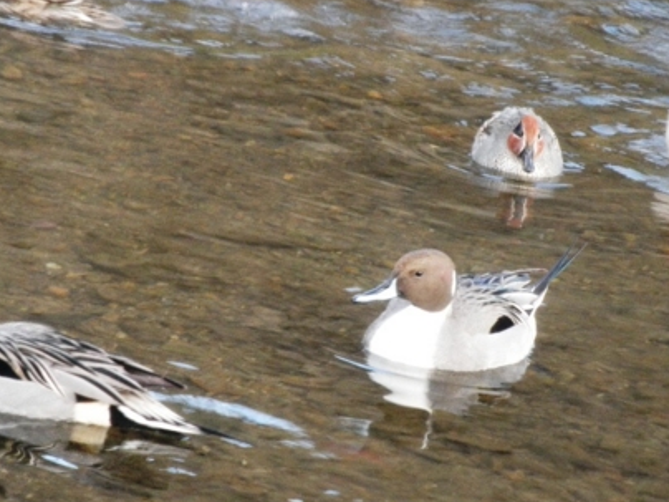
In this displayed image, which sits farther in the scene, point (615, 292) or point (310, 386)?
point (615, 292)

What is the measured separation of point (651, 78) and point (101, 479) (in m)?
7.66

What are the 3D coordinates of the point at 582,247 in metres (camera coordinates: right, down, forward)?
(1.35, -0.02, 9.56)

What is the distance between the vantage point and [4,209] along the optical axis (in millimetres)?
8594

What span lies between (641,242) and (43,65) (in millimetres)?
4064

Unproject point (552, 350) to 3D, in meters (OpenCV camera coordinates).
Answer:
(1.01, 0.46, 8.12)

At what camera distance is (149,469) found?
21.4 feet

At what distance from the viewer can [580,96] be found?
12.5m

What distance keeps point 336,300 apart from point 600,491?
1.98 m

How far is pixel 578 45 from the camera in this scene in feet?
44.3

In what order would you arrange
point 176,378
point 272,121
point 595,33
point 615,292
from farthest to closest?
point 595,33
point 272,121
point 615,292
point 176,378

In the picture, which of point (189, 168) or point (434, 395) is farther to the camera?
point (189, 168)

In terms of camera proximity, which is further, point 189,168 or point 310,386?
point 189,168

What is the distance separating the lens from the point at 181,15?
41.1 ft

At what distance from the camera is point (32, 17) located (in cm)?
1197

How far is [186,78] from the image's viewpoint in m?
11.3

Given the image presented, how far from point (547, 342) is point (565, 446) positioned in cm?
125

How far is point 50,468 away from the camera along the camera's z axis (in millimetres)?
6469

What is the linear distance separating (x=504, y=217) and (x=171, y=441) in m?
3.79

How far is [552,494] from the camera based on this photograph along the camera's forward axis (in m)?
6.60

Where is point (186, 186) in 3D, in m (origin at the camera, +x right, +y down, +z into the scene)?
(-0.79, -0.35, 9.34)

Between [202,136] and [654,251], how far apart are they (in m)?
2.68

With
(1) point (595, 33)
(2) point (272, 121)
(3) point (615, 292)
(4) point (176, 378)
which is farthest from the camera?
(1) point (595, 33)
